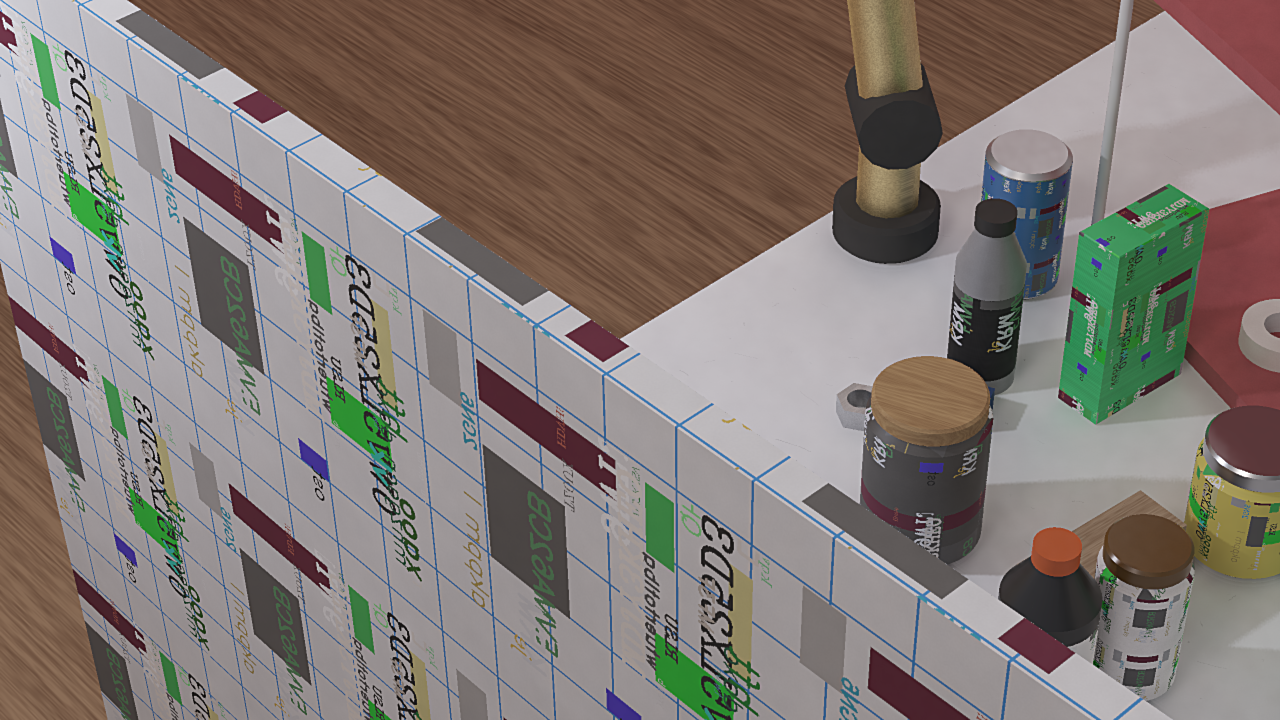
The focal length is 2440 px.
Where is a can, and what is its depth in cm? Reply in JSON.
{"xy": [1036, 196], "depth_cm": 183.9}
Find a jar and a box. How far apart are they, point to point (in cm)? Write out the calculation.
Jar: pixel (928, 453), depth ≈ 161.3 cm
Box: pixel (1131, 302), depth ≈ 173.6 cm
Offset across the image ≈ 19.0 cm
Depth offset = 173.6 - 161.3 = 12.3 cm
Straight-line distance = √(offset across the image² + depth offset²) = √(19.0² + 12.3²) = 22.6 cm
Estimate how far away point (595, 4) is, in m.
3.60
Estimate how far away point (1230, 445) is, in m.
1.64
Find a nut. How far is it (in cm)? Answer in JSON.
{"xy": [850, 405], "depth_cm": 179.2}
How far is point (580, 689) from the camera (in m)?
1.11
